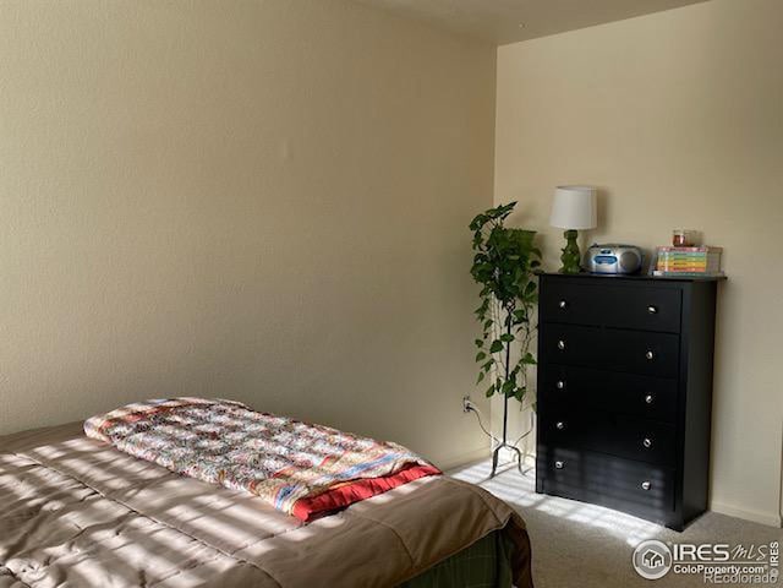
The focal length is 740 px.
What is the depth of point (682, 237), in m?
3.434
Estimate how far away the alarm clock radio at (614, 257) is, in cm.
350.2
